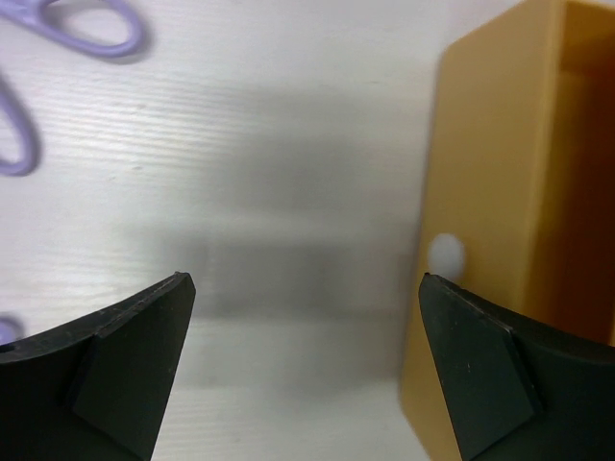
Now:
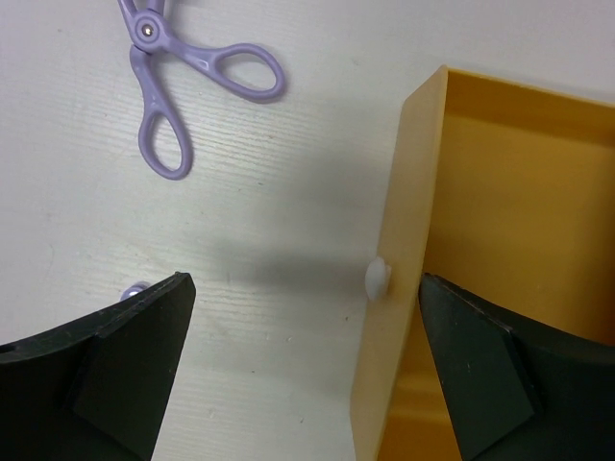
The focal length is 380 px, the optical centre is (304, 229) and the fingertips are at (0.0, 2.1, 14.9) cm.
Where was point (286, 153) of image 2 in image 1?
[168, 125]
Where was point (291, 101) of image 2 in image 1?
[159, 58]
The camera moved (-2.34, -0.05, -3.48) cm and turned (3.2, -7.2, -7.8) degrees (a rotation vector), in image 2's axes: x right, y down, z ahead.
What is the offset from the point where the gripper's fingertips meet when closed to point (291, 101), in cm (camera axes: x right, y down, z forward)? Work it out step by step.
Same point in image 1: (159, 58)
Lens distortion: small
Corrected for the turn = (159, 58) rotated by (-3.2, 7.2, 7.8) degrees = (235, 74)
Disparity in x = 235 - 291 = -56 px
Pixels from centre = 235 - 304 = -69 px
Depth = (focal length * move right - pixels from centre * move ahead) / disparity = (380 * (-2.34) - (-69) * (-3.48)) / (-56) = (-889.2 - 240.12) / (-56) = -1129.32 / (-56) = 20.2 cm
Right of the camera = (x - centre x) * depth / focal length = (291 - 304) * 20.2 / 380 = -0.7 cm
Down from the camera = (y - centre y) * depth / focal length = (101 - 229) * 20.2 / 380 = -6.8 cm
From the fingertips = (right, down, depth) - fingertips = (-0.7, -6.8, 20.2) - (0.0, 2.1, 14.9) = (-0.7, -8.9, 5.3) cm
If I closed now, would that point be between the fingertips? no
